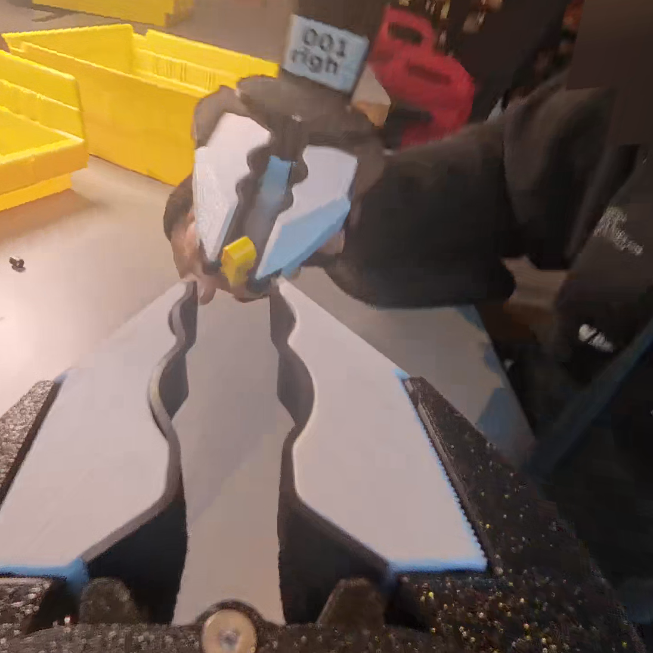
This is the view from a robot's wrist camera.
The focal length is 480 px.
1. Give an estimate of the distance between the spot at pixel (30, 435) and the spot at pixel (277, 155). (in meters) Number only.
0.199
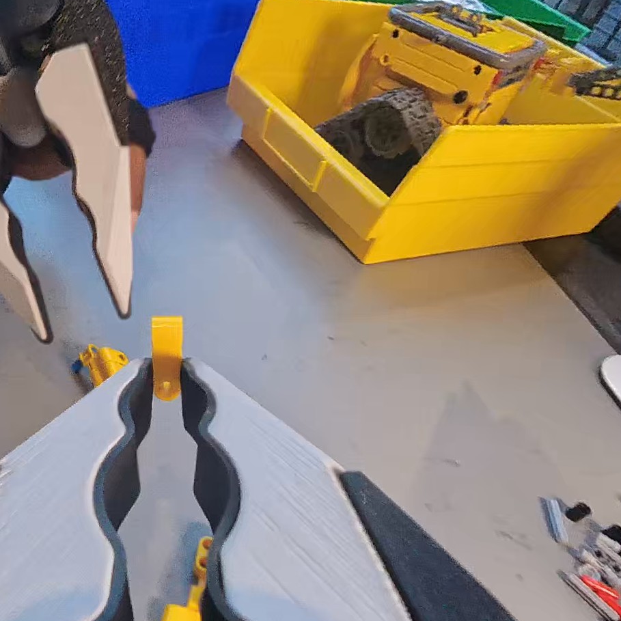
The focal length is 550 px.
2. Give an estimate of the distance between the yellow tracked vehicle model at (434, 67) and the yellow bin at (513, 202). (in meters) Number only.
0.109
